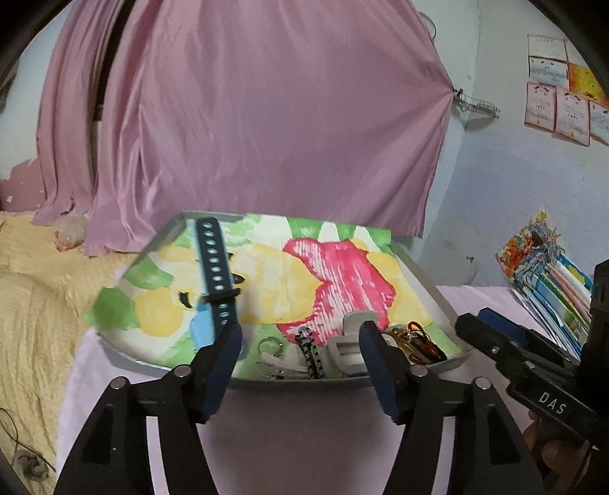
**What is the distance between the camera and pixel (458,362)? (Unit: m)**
0.18 m

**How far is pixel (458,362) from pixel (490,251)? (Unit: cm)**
106 cm

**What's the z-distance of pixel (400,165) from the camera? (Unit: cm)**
91 cm

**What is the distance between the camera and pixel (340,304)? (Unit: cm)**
26 cm

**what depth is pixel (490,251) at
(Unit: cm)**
88 cm

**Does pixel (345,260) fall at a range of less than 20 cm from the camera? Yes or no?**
no

